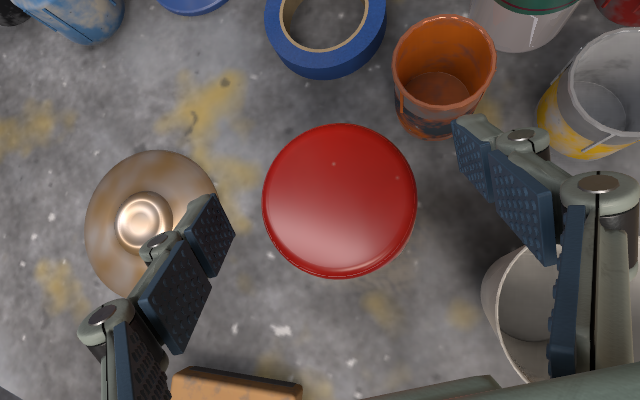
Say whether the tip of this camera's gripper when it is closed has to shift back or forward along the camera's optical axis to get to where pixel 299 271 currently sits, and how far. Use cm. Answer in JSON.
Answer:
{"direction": "forward", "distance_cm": 18.7}

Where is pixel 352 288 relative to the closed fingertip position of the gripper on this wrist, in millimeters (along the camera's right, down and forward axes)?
(22, 80, 176)

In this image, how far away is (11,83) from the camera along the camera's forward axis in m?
0.453

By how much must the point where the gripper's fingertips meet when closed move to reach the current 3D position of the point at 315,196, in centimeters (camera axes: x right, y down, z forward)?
(-0.8, 0.2, -1.1)

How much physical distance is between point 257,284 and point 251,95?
0.597ft

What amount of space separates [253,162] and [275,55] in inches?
4.27

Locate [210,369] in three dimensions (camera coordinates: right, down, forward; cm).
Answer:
(-9.8, 15.2, 35.7)

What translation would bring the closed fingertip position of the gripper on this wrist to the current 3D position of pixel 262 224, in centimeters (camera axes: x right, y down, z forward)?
(-6.0, 2.6, 20.1)

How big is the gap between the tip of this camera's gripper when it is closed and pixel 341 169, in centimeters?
1.5

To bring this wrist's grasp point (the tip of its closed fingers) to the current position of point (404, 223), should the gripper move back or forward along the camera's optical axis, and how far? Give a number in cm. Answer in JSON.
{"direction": "back", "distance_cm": 2.0}

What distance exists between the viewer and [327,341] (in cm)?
34.5

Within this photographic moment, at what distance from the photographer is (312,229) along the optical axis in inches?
6.19

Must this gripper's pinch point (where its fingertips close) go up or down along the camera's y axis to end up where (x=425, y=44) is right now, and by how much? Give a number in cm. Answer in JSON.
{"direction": "up", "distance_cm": 11.7}

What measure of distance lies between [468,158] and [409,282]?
203mm

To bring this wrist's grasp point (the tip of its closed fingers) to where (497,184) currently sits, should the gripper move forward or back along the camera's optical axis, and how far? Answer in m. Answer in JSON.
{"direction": "back", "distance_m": 0.041}

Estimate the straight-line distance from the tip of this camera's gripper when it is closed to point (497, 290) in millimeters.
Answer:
116

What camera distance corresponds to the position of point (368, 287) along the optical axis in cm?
34.4

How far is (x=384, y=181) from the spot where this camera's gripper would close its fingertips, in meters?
0.025

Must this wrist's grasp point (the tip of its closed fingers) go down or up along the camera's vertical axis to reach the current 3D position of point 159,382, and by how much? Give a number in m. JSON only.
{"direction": "down", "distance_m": 0.053}

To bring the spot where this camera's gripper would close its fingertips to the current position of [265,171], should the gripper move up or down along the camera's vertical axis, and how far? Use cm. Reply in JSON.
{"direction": "up", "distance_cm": 2.4}
